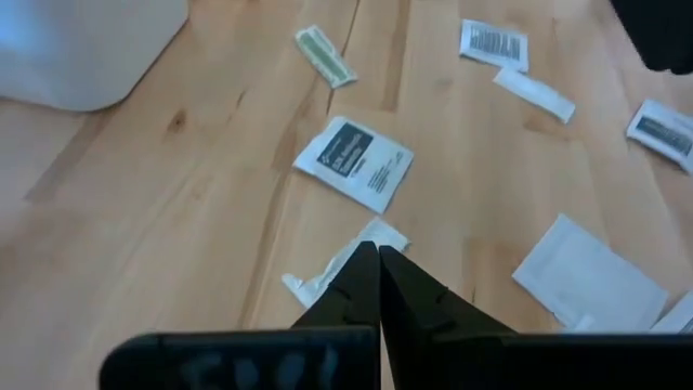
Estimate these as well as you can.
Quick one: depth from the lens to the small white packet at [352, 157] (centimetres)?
Approximately 20.4 centimetres.

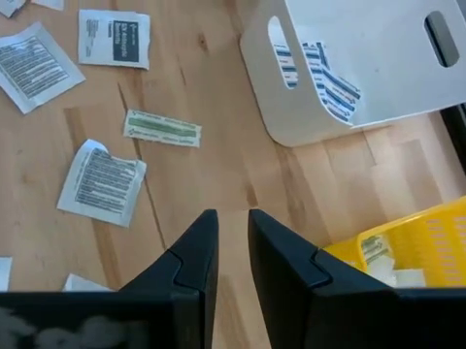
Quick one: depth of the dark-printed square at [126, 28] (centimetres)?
Approximately 25.9 centimetres.

